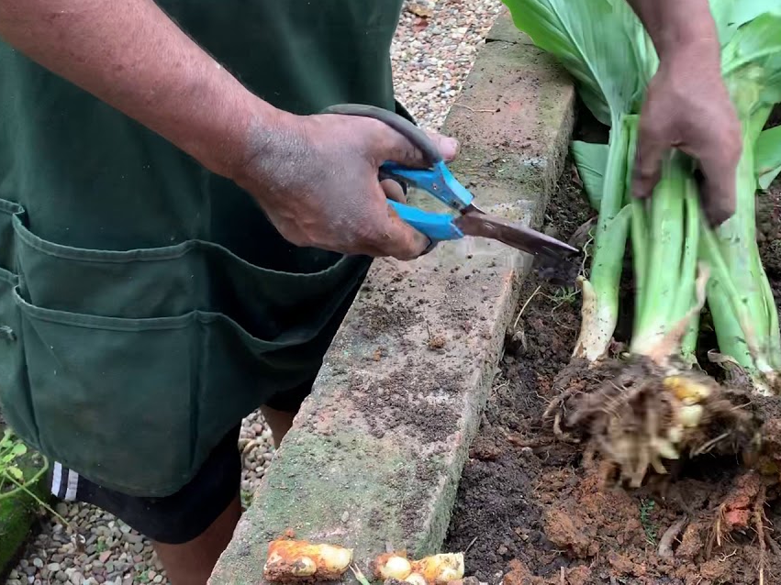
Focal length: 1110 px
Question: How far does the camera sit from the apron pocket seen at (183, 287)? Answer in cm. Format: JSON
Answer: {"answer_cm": 89.3}

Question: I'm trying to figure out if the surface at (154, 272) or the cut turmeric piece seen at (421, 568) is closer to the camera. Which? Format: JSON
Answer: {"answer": "cut turmeric piece seen at (421, 568)"}

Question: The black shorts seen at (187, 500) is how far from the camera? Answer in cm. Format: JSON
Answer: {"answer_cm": 102.4}

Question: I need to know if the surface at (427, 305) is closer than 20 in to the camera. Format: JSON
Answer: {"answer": false}

